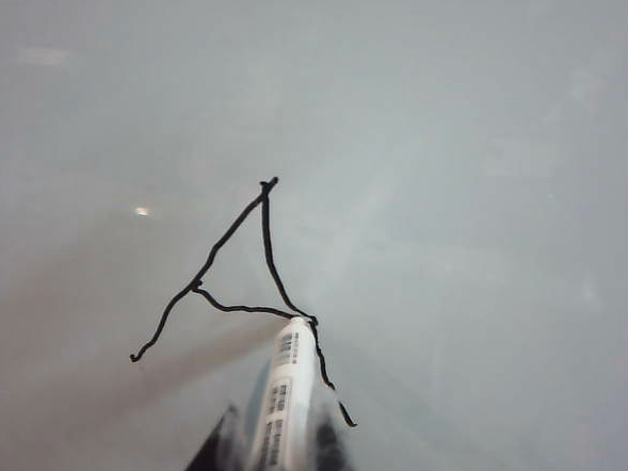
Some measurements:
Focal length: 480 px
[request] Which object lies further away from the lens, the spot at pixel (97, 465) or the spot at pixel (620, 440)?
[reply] spot at pixel (97, 465)
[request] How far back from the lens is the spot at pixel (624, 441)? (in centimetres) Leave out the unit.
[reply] 20.1
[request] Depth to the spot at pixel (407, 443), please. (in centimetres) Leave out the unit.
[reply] 21.7
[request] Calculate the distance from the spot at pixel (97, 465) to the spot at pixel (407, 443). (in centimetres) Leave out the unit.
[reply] 16.1
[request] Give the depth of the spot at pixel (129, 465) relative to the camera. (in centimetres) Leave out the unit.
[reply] 25.5
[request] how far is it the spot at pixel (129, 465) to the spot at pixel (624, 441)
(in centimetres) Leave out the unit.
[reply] 23.3
